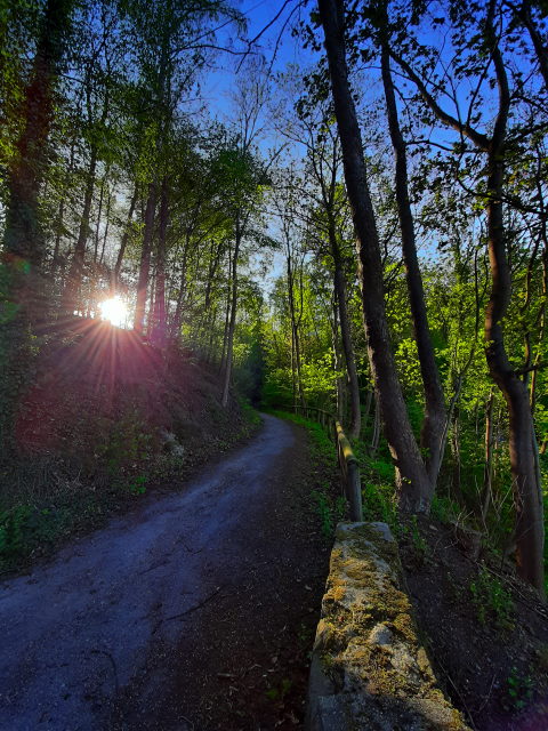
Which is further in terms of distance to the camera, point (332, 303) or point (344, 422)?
point (344, 422)

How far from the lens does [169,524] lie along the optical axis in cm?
509

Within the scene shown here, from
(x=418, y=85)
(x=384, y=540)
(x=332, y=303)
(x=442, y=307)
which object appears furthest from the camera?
(x=332, y=303)

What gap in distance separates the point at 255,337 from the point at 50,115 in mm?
26772

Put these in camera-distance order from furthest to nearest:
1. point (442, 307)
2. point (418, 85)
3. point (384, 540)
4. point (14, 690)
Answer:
point (442, 307) → point (418, 85) → point (384, 540) → point (14, 690)

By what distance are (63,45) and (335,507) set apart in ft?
36.6

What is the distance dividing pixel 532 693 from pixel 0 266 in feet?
31.5

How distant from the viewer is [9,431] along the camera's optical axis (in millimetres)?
5246

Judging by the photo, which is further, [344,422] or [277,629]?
[344,422]

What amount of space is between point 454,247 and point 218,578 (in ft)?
28.0

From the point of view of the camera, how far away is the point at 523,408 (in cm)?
642

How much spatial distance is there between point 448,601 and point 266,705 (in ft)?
7.47

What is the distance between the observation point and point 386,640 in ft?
6.86

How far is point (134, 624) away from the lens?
10.0ft

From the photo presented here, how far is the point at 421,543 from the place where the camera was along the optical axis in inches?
153

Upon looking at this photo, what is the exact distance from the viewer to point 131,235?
51.8ft

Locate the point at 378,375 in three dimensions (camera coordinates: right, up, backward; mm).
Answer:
(1855, -172, -5121)

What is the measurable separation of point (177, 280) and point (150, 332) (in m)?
2.90

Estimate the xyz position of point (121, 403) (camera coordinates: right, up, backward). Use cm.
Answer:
(-420, -105, -795)

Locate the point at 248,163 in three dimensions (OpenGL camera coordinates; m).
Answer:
(-1.17, 9.17, -13.12)

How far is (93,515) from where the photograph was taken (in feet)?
16.8

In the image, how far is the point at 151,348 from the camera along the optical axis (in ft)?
37.8
